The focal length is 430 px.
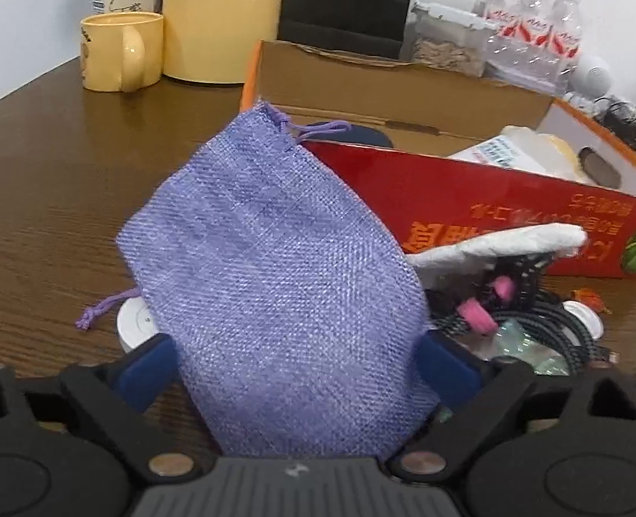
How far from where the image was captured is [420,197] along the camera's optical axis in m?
0.205

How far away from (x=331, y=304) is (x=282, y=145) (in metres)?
0.064

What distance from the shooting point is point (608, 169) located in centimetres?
32.8

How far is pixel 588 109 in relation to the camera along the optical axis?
635 mm

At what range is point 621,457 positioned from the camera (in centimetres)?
5.3

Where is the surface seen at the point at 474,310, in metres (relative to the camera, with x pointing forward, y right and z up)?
(0.165, 0.063, -0.022)

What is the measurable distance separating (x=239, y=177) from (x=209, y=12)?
13.25 inches

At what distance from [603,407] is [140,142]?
1.115 ft

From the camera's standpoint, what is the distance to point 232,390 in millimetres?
140

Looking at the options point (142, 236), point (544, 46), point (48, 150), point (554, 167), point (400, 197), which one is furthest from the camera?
point (544, 46)

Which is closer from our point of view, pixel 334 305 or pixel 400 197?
pixel 334 305

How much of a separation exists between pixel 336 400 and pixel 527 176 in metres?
0.148

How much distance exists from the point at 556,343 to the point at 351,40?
521 mm

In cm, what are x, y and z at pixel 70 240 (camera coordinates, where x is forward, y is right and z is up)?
(21.4, -13.9, 0.9)

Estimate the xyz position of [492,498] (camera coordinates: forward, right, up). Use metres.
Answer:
(0.051, 0.025, -0.035)

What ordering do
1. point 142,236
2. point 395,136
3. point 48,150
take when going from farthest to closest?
point 395,136 → point 48,150 → point 142,236

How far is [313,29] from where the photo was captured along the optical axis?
0.533 m

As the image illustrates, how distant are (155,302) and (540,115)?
17.50 inches

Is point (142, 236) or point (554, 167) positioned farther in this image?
point (554, 167)

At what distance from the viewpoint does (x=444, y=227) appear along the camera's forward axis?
0.219 meters

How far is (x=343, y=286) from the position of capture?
0.150 metres

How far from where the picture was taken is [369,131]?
323 mm

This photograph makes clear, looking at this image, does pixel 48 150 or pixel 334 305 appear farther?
pixel 48 150
